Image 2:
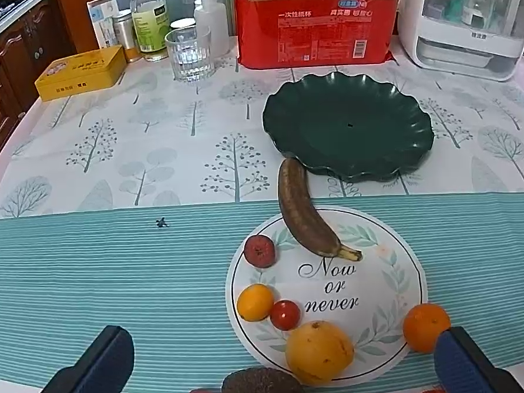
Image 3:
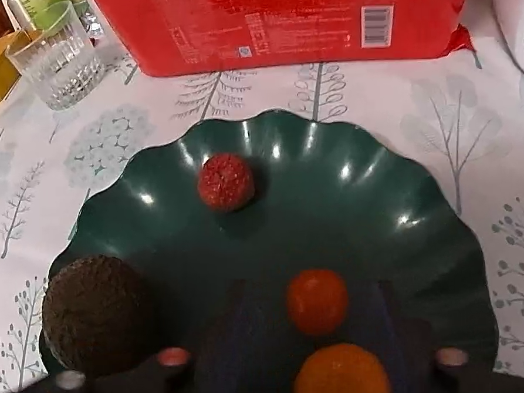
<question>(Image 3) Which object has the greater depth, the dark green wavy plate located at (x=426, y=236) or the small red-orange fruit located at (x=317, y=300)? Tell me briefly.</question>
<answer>The dark green wavy plate, by depth.</answer>
